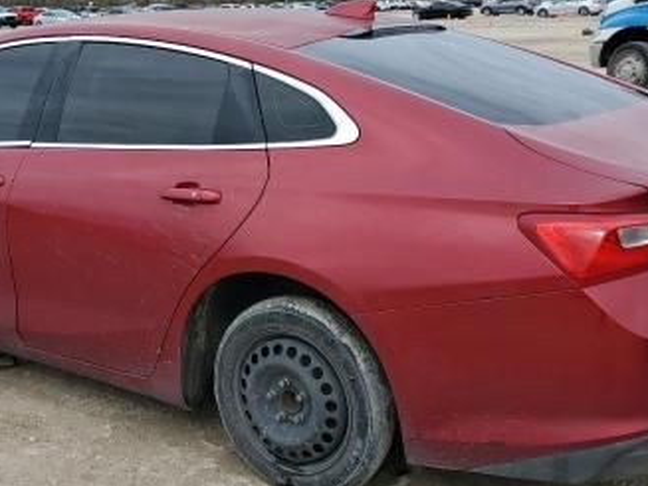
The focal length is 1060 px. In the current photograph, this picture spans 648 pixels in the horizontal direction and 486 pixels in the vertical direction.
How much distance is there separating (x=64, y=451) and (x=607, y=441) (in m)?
1.94

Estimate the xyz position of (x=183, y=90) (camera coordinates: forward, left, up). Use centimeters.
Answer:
(370, 49, 54)

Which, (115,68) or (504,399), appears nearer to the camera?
(504,399)

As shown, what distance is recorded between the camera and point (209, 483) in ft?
11.9

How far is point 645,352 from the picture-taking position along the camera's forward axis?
9.46ft

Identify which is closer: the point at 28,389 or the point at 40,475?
the point at 40,475

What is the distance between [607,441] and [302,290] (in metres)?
1.02

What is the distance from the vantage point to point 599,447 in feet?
9.74

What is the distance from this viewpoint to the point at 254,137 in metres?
3.46

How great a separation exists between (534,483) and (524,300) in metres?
0.99

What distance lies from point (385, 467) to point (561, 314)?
3.55 ft

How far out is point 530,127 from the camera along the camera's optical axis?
325 cm

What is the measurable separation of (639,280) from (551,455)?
0.54 metres

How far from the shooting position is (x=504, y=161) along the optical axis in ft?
10.0

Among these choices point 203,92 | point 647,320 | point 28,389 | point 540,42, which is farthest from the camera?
point 540,42

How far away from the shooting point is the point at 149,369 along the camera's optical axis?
375 cm

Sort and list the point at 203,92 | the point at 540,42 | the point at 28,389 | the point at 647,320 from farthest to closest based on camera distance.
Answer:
the point at 540,42 → the point at 28,389 → the point at 203,92 → the point at 647,320

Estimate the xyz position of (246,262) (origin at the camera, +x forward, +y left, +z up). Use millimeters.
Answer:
(3364, 245, -63)

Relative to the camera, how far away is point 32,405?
4.24 meters

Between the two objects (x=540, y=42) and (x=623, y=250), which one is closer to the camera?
(x=623, y=250)

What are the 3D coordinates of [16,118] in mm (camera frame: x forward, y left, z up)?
(4105, 1210, 493)

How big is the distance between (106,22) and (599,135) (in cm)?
194

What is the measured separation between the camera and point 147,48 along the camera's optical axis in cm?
385
